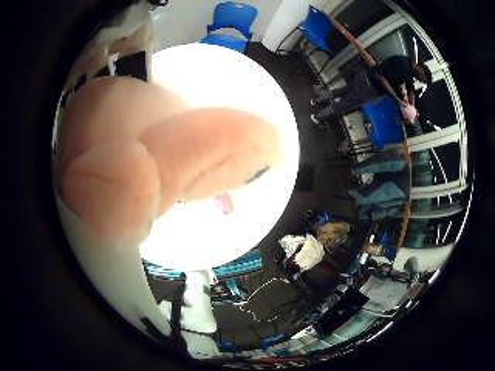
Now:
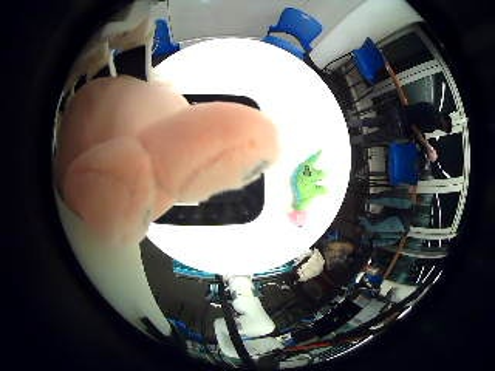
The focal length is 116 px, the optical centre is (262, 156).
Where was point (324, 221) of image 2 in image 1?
[272, 205]
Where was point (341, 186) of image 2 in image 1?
[287, 159]
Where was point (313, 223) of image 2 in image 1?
[256, 208]
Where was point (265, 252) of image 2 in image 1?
[206, 246]
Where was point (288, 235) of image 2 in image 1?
[226, 225]
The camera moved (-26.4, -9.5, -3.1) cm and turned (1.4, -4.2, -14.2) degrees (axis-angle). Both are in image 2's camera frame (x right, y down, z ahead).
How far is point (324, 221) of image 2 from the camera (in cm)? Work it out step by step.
Same point in image 1: (272, 205)
Lens distortion: too large to triangulate
Depth by eye ≈ 45.8 cm
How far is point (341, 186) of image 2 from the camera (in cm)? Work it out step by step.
Same point in image 1: (287, 159)
Lens distortion: too large to triangulate
Depth by eye ≈ 50.8 cm
